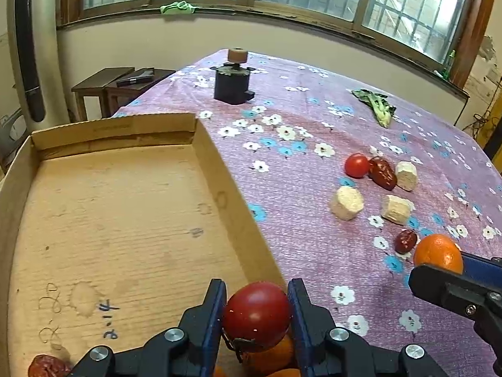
Input: Does a 7.1 centimeters opening suffice to grasp the dark red tomato at (258,312) across its width?
Output: Yes
Input: Measure the straight-line distance from the floral cloth at (285,146) to the dried red date at (382,173). Use cm.
Output: Approximately 13.1 centimeters
Input: I'm wondering how far the dark red tomato at (258,312) is from the cardboard tray at (127,213). Use cm.
Output: Approximately 15.6 centimeters
